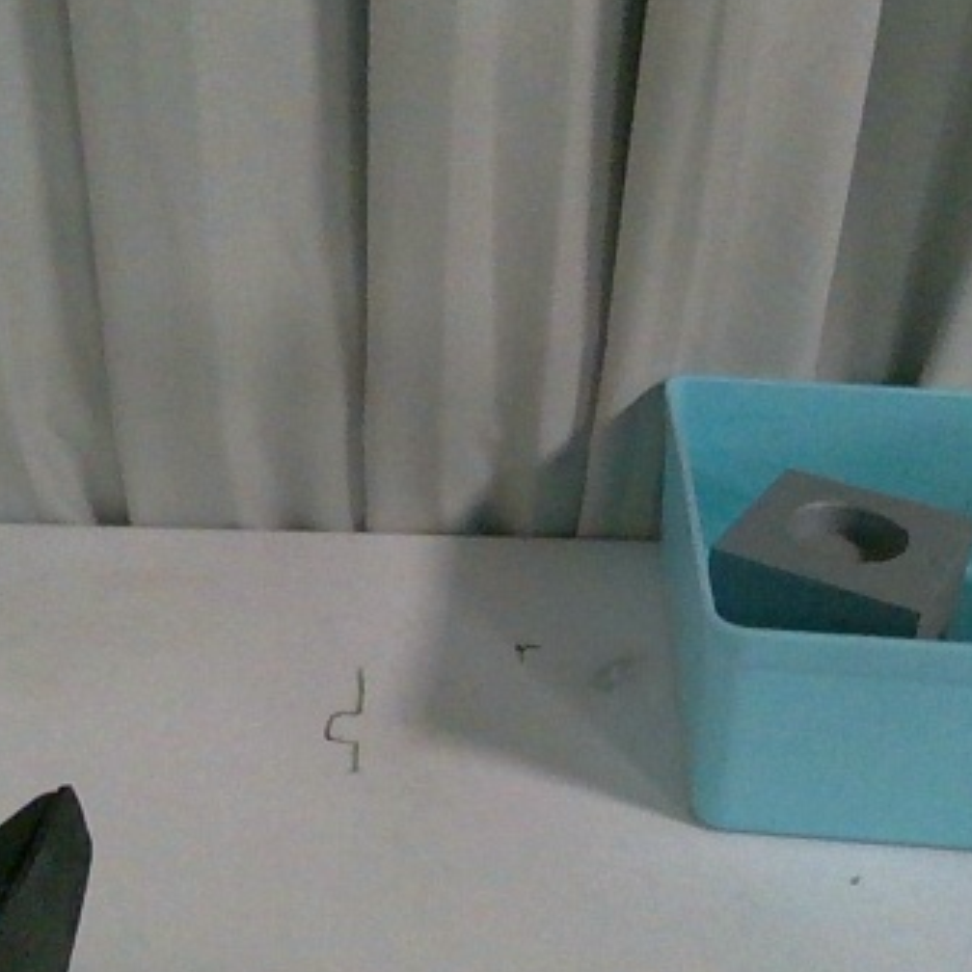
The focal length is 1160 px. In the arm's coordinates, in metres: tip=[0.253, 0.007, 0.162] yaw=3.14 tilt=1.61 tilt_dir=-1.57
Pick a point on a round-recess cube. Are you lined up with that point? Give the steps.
Round-recess cube: at (840, 553)
Going straight down, the gripper lands: below the image
Gap right in the image ≈ 0.175 m
Gap up in the image ≈ 0.358 m
Image right, in the arm's axes = (cos(yaw), sin(yaw)) = (cos(3.14), sin(3.14)) = (-1.000, 0.002)
Image up, in the arm's axes = (-sin(yaw), cos(yaw)) = (-0.002, -1.000)
Move = gap right × image right + gap up × image up = 0.175 × (-1.000, 0.002) + 0.358 × (-0.002, -1.000) = (-0.176, -0.358) m
Goal = tip + move = (0.253, 0.007) + (-0.176, -0.358) = (0.077, -0.351) m
Length of the move = √((-0.176)² + (-0.358)²) = 0.399 m
Lined up (within 0.02 m)? 0.399 ≥ 0.02, so no
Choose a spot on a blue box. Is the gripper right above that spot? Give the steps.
Blue box: at (950, 762)
Going straight down, the gripper lands: below the image
Gap right in the image ≈ 0.194 m
Gap up in the image ≈ 0.263 m
Image right, in the arm's axes = (cos(yaw), sin(yaw)) = (cos(3.14), sin(3.14)) = (-1.000, 0.002)
Image up, in the arm's axes = (-sin(yaw), cos(yaw)) = (-0.002, -1.000)
Move = gap right × image right + gap up × image up = 0.194 × (-1.000, 0.002) + 0.263 × (-0.002, -1.000) = (-0.195, -0.263) m
Goal = tip + move = (0.253, 0.007) + (-0.195, -0.263) = (0.058, -0.256) m
Length of the move = √((-0.195)² + (-0.263)²) = 0.327 m
Lined up (within 0.02 m)? 0.327 ≥ 0.02, so no
